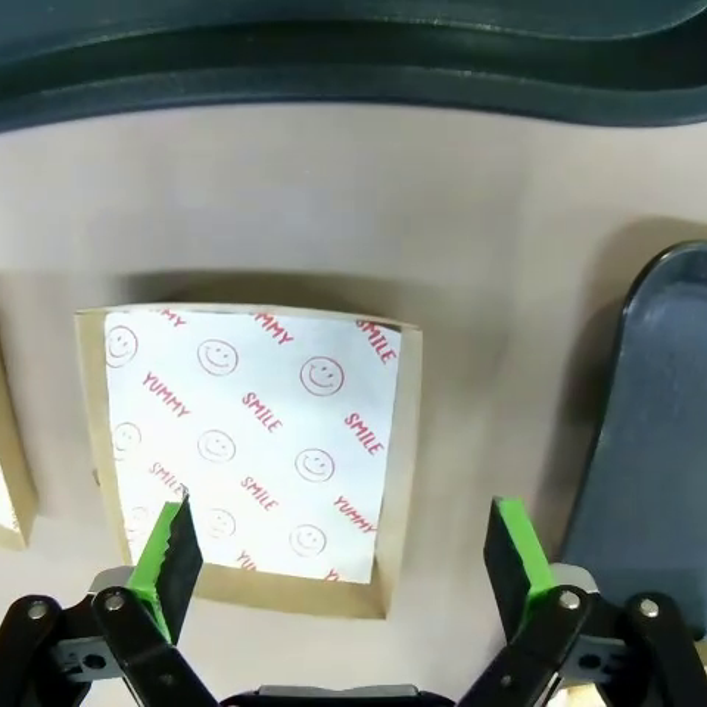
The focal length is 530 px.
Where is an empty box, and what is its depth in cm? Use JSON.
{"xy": [398, 442], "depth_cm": 22.3}
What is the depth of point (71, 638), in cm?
8.8
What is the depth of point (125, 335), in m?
0.208
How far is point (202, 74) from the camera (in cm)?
17.9
